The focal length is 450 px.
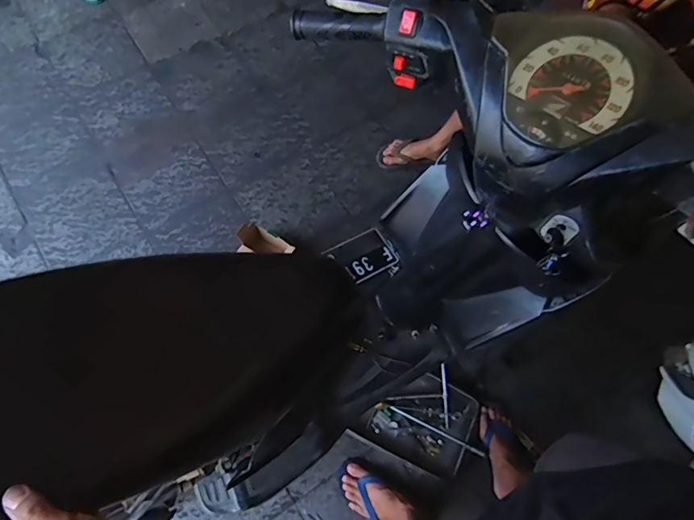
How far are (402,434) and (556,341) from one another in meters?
0.532

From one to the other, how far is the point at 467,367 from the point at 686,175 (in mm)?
968

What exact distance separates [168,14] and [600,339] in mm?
1852

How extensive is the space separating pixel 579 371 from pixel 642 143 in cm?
110.2

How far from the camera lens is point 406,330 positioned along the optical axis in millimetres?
1080

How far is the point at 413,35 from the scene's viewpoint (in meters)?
0.478

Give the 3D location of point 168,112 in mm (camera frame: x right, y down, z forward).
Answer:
(-624, -514, 1524)

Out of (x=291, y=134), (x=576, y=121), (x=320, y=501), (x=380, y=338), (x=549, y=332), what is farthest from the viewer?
(x=291, y=134)

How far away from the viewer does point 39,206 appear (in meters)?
1.338

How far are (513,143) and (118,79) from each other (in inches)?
61.08

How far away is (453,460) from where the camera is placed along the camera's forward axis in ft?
3.967

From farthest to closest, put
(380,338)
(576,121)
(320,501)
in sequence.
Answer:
(320,501) > (380,338) > (576,121)

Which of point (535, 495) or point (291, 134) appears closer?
point (535, 495)

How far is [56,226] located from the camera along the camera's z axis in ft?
4.328

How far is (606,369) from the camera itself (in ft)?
4.411

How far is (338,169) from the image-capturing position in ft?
4.961

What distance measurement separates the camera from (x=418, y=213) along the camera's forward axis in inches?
37.45

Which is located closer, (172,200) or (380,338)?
(380,338)

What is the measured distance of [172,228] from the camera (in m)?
1.372

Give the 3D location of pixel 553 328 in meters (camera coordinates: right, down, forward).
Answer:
(0.601, 0.200, 1.372)

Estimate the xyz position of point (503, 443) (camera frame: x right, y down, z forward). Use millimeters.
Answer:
(399, 472, 1193)

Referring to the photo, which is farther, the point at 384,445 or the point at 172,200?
the point at 172,200

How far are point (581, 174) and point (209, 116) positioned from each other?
136.3cm
